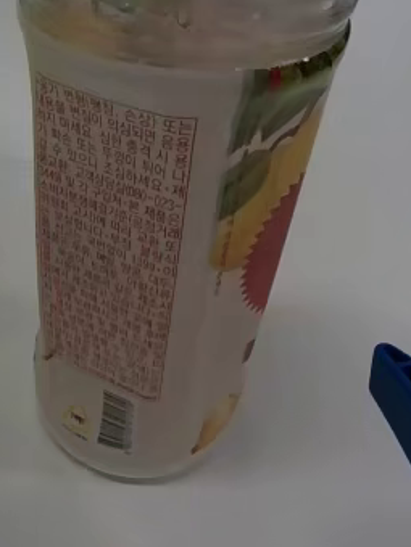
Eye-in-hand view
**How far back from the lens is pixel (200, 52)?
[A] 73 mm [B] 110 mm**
[B]

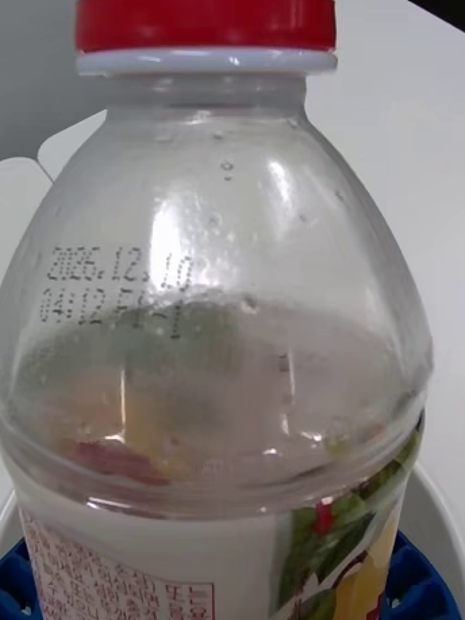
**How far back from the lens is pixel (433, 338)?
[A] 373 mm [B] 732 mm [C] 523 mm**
[C]

